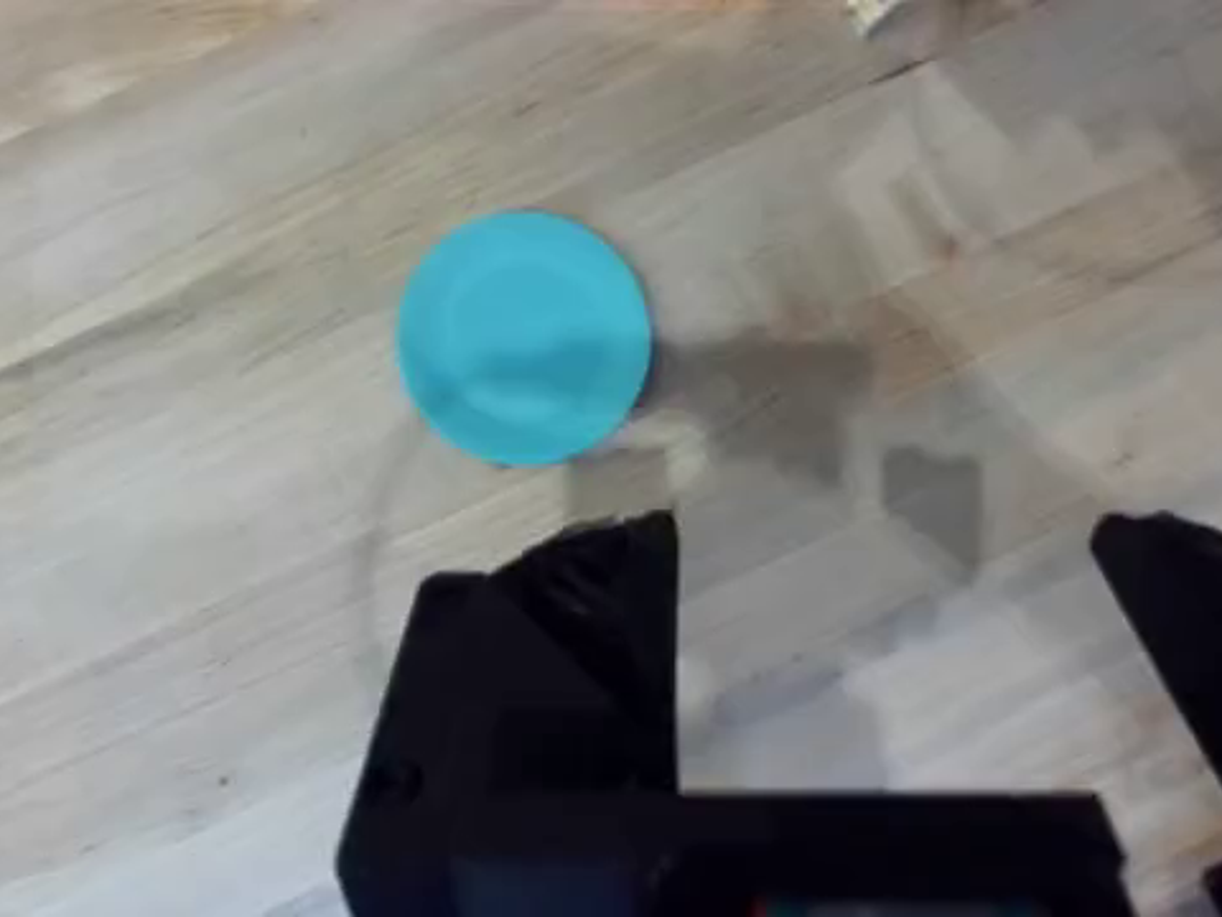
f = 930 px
* **the teal plate at 523,332 width estimate (mm):** 116
